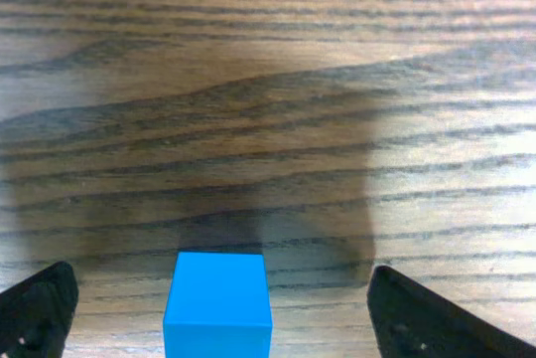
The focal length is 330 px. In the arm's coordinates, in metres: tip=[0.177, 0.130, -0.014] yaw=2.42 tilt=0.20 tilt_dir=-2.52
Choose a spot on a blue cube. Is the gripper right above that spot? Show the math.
Blue cube: at (217, 304)
Going straight down, the gripper lands at: (224, 278)
Error right in the picture ~ -0.001 m
Error up in the picture ~ 0.006 m (measured in the arm's xy plane; from this camera angle, the point appears below the landing spot)
Picture right, in the arm's axes = (cos(yaw), sin(yaw)) = (cos(2.42), sin(2.42)) = (-0.751, 0.661)
Picture up, in the arm's axes = (-sin(yaw), cos(yaw)) = (-0.661, -0.751)
Move = error right * picture right + error up * picture up = -0.001 * (-0.751, 0.661) + 0.006 * (-0.661, -0.751) = (-0.003, -0.005) m
Goal = tip + move = (0.177, 0.130) + (-0.003, -0.005) = (0.174, 0.125) m
Length of the move = sqrt((-0.003)**2 + (-0.005)**2) = 0.006 m
Lined up (within 0.02 m)? 0.006 < 0.02, so yes
